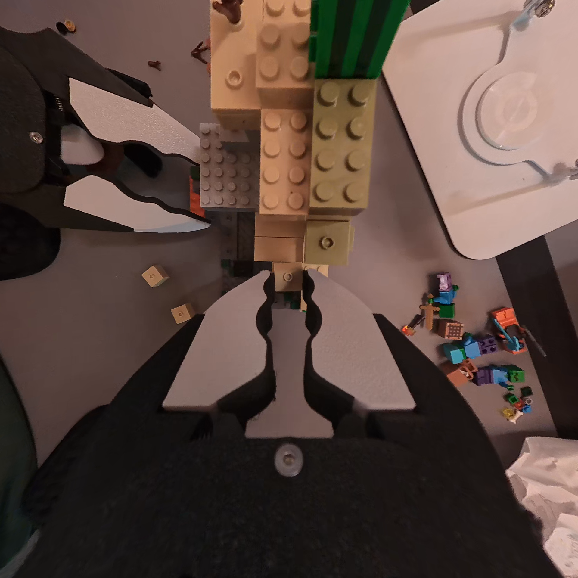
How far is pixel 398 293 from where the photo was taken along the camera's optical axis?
247mm

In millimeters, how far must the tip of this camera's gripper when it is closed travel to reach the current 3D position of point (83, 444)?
304

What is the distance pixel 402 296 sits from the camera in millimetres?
247

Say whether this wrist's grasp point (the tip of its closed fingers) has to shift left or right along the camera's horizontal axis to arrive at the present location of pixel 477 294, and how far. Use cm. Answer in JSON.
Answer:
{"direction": "right", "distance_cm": 18.9}

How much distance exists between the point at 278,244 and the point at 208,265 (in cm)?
12.2

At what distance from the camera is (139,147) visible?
0.756 ft

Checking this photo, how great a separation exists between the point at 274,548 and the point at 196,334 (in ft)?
0.20

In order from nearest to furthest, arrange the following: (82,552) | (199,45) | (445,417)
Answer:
(82,552) → (445,417) → (199,45)

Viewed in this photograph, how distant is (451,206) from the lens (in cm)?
23.0

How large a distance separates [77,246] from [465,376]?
1.368 ft

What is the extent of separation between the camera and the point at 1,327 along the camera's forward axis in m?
0.27

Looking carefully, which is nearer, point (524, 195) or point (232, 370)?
point (232, 370)

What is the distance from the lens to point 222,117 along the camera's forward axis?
3.47 inches

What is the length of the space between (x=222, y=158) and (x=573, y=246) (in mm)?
328

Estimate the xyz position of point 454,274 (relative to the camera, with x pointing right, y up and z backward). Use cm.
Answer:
(16.5, 1.5, -24.2)

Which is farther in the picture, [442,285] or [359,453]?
[442,285]

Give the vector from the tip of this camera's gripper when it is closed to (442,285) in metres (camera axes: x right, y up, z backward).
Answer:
(0.146, -0.006, -0.086)

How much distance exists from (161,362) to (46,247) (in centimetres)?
27.6

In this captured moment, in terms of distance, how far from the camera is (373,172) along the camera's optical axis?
23.4cm

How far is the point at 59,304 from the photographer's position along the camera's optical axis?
0.26 meters

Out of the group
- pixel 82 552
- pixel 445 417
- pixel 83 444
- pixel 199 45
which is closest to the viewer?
pixel 82 552

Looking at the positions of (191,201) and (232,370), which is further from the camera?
(191,201)

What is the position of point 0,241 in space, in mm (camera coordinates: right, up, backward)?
(-283, 47, -237)

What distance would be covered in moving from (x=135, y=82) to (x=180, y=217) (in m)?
0.09

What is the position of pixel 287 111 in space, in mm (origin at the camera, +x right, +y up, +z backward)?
(-1, 59, -81)

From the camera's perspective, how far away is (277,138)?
0.08 metres

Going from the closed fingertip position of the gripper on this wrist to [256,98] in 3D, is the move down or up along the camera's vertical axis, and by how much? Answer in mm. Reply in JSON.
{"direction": "up", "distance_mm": 55}
